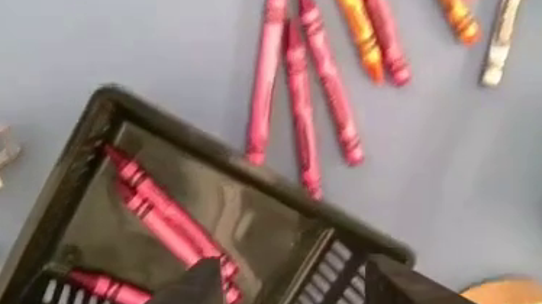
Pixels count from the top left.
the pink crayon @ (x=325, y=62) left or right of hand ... right
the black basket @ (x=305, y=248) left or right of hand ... right
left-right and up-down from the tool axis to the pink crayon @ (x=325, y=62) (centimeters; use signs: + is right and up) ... 2.7, 4.0
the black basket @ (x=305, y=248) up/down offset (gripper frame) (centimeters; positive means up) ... -5.6
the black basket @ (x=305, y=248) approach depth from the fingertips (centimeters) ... 13.7
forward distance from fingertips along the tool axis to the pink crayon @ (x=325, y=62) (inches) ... 5.4
